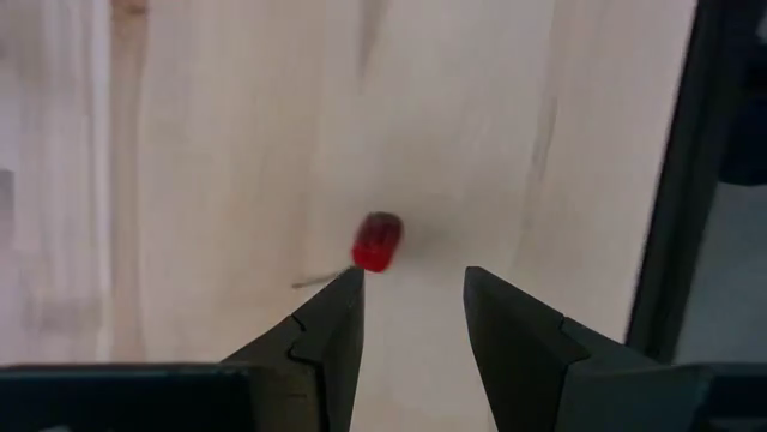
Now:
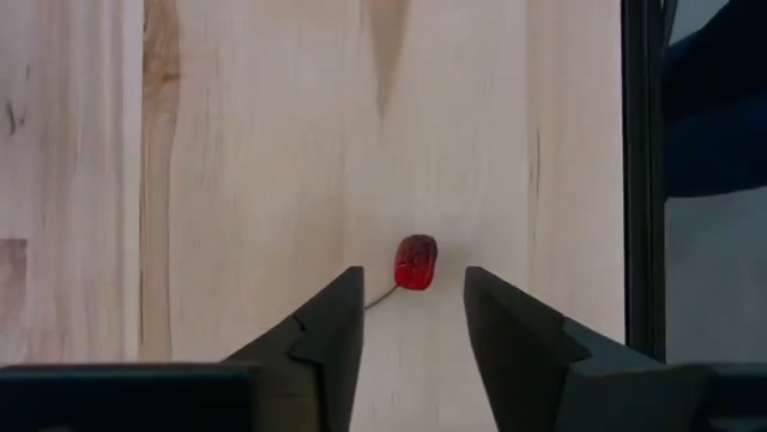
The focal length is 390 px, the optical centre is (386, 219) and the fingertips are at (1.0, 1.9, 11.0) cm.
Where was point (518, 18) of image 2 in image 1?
out of view
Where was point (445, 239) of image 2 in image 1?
[417, 220]
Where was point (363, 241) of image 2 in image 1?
[326, 216]
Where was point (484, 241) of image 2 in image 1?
[465, 225]
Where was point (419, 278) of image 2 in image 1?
[377, 259]
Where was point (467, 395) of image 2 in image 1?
[442, 386]
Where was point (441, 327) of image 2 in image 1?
[403, 311]
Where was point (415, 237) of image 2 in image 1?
[379, 214]
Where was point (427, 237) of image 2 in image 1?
[392, 215]
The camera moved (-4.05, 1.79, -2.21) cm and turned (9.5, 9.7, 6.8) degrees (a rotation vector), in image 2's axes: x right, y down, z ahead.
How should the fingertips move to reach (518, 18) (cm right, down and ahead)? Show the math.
Match in image 1: out of view, so can't triangulate
Depth ≈ 19.0 cm
Right of the camera = (x - centre x) × depth / focal length = (518 - 386) × 19.0 / 390 = 6.4 cm
Down from the camera = (y - centre y) × depth / focal length = (18 - 219) × 19.0 / 390 = -9.8 cm
From the fingertips = (right, down, depth) - fingertips = (6.4, -9.8, 19.0) - (1.0, 1.9, 11.0) = (5.4, -11.7, 8.0) cm
Between the fingers? no
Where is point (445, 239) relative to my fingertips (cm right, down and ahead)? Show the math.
Match in image 1: (417, 220)
Lens distortion: small
With the camera's turn undone = (417, 220) rotated by (-9.5, -9.7, -6.8) degrees = (355, 286)
Shift in x = 355 - 445 = -90 px
Pixels from centre = 355 - 386 = -31 px
Depth = (focal length × move right - pixels from centre × move ahead) / shift = (390 × (-4.05) - (-31) × (-2.21)) / (-90) = (-1579.5 - 68.51) / (-90) = -1648.01 / (-90) = 18.3 cm
Right of the camera = (x - centre x) × depth / focal length = (445 - 386) × 18.3 / 390 = 2.8 cm
Down from the camera = (y - centre y) × depth / focal length = (239 - 219) × 18.3 / 390 = 0.9 cm
From the fingertips = (right, down, depth) - fingertips = (2.8, 0.9, 18.3) - (1.0, 1.9, 11.0) = (1.8, -1.0, 7.3) cm
Between the fingers? no
